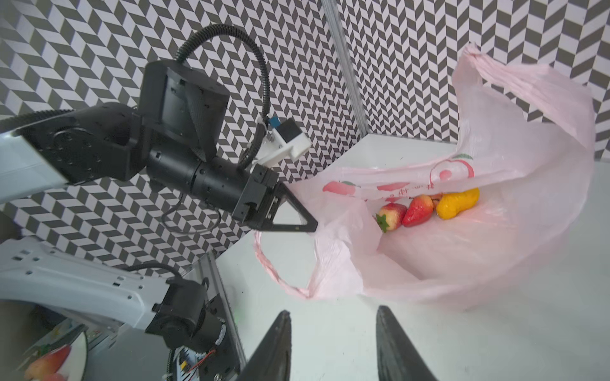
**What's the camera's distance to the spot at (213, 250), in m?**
0.730 metres.

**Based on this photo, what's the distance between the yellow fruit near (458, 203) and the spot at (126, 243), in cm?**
82.1 centimetres.

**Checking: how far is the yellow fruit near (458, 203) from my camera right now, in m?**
0.404 metres.

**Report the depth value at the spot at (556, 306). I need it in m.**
0.266 metres.

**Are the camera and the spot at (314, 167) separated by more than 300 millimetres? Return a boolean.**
True

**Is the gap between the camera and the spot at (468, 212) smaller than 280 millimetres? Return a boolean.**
False

